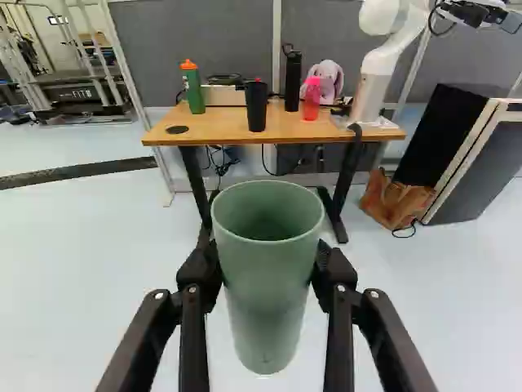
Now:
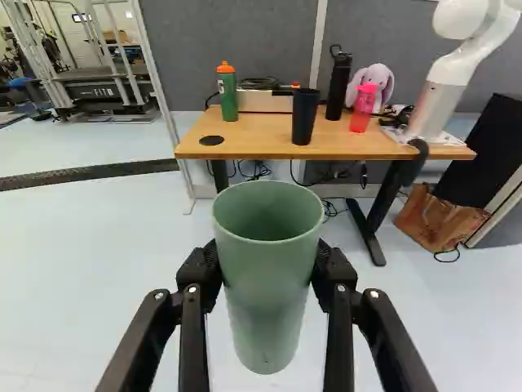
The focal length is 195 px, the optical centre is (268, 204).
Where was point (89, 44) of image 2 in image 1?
[66, 46]
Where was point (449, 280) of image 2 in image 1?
[404, 252]
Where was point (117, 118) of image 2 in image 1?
[96, 119]
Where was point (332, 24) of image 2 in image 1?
[287, 24]
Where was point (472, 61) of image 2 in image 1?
[394, 53]
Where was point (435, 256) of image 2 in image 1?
[393, 232]
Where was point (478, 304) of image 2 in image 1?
[429, 271]
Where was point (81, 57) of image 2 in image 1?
[60, 60]
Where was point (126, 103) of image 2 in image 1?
[105, 104]
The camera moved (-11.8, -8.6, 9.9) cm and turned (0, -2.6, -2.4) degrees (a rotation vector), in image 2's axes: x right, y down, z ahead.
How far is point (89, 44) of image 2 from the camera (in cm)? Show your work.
Match in image 1: (66, 46)
Lens distortion: too large to triangulate
Estimated depth ~ 450.6 cm
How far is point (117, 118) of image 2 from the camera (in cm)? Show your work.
Match in image 1: (96, 119)
Lens distortion: small
With the camera's turn undone = (96, 119) rotated by (0, 2.6, 2.4) degrees = (115, 115)
Shift in y = 115 - 118 = -3 px, too small to triangulate
Estimated depth ~ 294.7 cm
